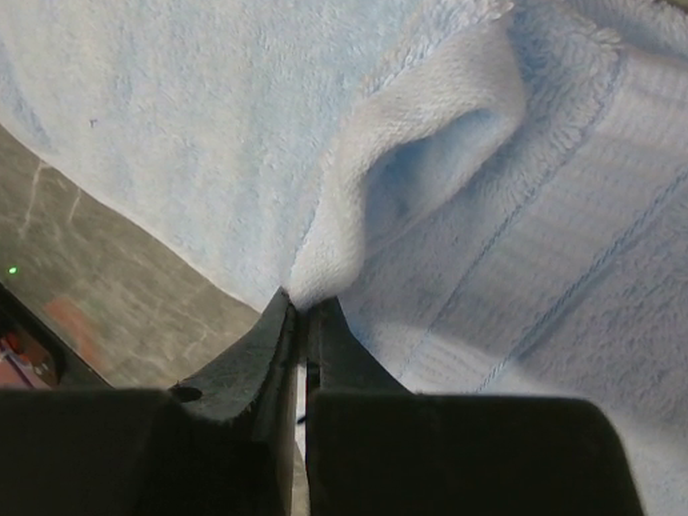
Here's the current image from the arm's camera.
### Any idea how far the spot at pixel (x=40, y=226) is from the spot at pixel (x=266, y=246) in centimeters? Reply in plain English.
The distance separating the spot at pixel (x=40, y=226) and the spot at pixel (x=266, y=246) is roughly 21.7 cm.

### How far would I have to move to get from the spot at pixel (x=251, y=347) to the spot at pixel (x=658, y=40) in a straight line in centimeters? Reply in plain English.
The distance of the spot at pixel (x=251, y=347) from the spot at pixel (x=658, y=40) is about 9.8 cm.

### Which one is closer up, the spot at pixel (x=196, y=247) or the spot at pixel (x=246, y=226)? Reply in plain English.
Of the spot at pixel (x=196, y=247) and the spot at pixel (x=246, y=226), the camera is closer to the spot at pixel (x=246, y=226).

